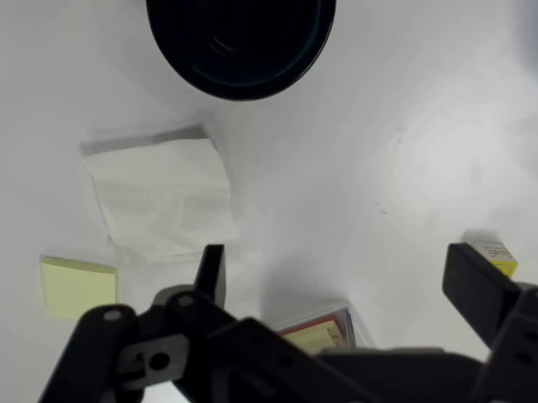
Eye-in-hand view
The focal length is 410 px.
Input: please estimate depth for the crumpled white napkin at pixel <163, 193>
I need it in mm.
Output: 389 millimeters from the camera.
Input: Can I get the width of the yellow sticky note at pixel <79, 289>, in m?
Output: Best guess: 0.082 meters.
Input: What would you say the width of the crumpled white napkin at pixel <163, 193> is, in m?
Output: roughly 0.131 meters
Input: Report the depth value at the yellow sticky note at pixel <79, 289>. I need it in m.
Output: 0.455 meters from the camera.
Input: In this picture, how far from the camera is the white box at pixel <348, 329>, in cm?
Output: The depth is 43.0 centimeters.
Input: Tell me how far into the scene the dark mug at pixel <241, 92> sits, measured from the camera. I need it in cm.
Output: Close to 24.6 centimeters.
